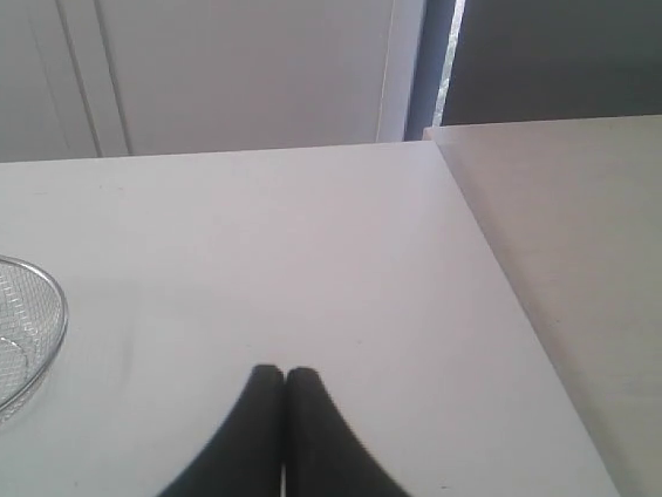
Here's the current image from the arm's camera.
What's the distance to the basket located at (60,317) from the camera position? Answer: ~19.5 inches
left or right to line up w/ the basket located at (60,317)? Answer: left
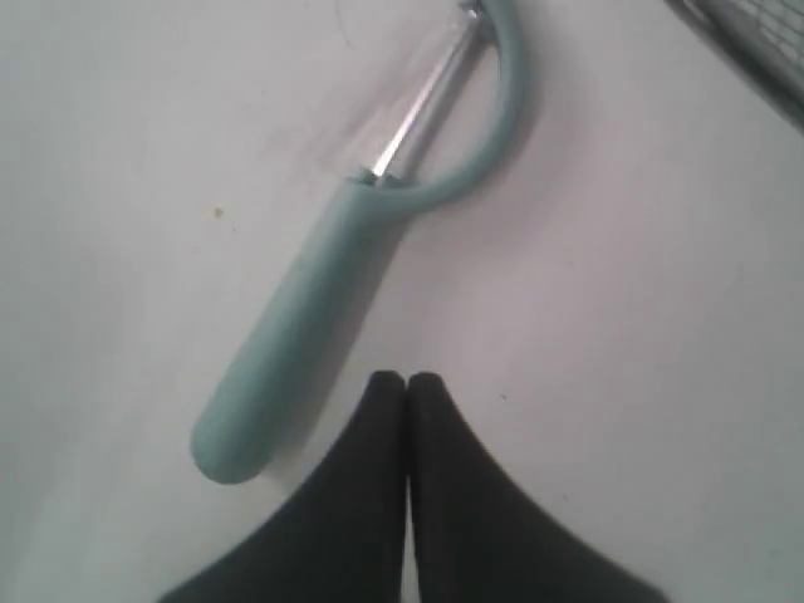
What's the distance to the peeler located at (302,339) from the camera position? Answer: ~7.1 inches
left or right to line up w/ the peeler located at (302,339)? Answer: left
